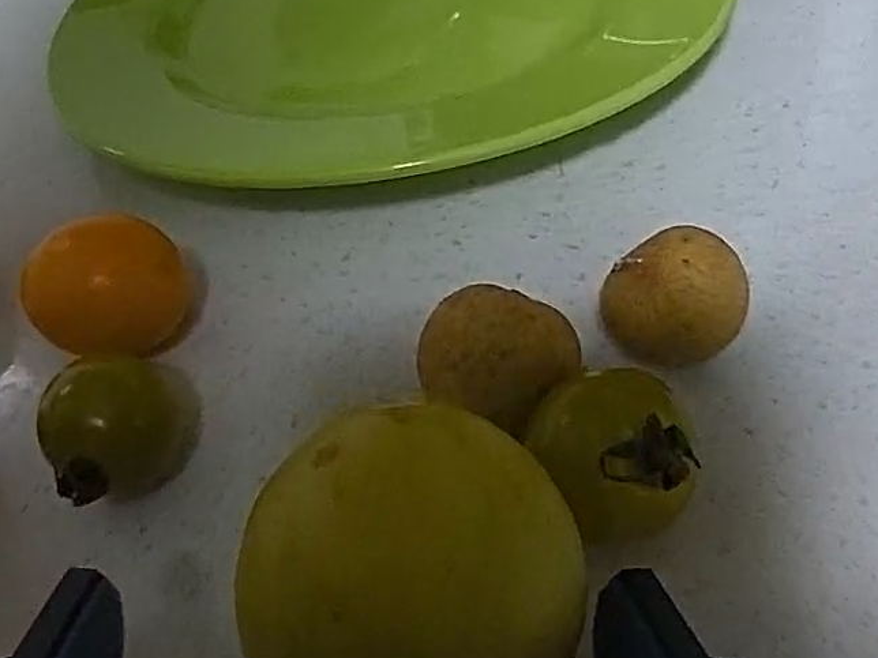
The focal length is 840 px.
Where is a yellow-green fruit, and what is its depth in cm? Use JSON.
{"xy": [411, 585], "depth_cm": 9.5}
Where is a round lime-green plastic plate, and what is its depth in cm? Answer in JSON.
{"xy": [364, 14], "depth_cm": 25.3}
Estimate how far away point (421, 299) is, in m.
0.18
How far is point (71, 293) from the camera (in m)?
0.17
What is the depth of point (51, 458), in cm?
15.4
